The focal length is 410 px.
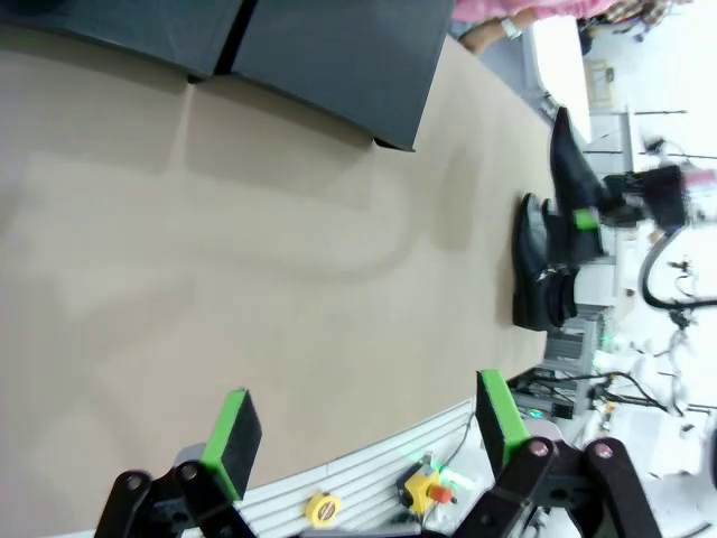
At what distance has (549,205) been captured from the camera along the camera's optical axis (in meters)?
0.862

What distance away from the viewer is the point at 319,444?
1.404ft

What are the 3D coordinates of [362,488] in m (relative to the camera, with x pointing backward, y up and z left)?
(-0.700, -0.401, -0.003)

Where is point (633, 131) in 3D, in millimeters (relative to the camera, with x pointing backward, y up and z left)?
(-3110, 1378, -2610)

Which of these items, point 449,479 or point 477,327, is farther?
point 449,479

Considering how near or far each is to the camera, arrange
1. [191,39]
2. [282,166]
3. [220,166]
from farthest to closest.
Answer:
[282,166] → [220,166] → [191,39]

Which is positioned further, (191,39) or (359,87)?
(359,87)

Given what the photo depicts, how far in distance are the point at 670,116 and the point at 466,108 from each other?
414.2 cm

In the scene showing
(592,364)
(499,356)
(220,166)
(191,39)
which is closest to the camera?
(191,39)

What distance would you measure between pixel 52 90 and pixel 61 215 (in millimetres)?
94

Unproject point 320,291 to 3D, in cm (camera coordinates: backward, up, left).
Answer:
(-41.5, -1.6, 4.0)

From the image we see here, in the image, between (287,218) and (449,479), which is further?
(449,479)

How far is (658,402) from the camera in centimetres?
244.7

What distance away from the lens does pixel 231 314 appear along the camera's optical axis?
13.43 inches

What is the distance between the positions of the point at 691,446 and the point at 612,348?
113.0 cm

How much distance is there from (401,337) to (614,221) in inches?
14.31

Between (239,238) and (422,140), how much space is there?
30.0cm

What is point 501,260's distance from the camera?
721 mm

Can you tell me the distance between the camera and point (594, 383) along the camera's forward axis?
2.336 meters

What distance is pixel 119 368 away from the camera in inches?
10.61

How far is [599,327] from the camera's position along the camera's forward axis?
2399mm

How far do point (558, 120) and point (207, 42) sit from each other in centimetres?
57.0

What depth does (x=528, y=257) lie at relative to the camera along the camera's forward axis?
0.736 metres
